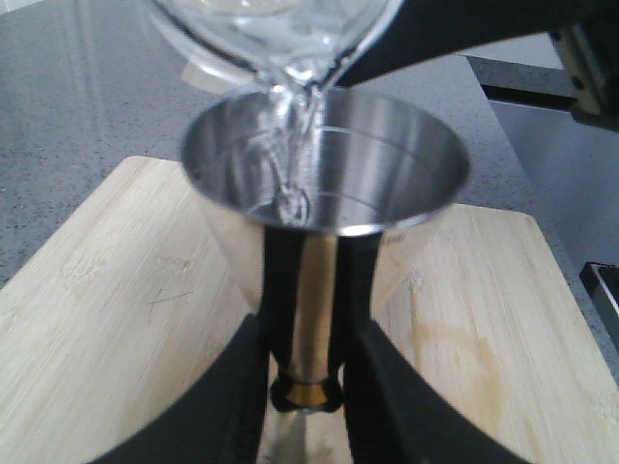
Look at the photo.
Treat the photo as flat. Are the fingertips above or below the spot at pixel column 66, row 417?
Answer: above
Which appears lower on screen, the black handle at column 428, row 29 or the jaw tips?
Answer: the jaw tips
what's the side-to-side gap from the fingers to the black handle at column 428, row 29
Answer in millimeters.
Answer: 24 right
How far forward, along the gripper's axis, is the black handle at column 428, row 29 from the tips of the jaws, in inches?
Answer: 0.2
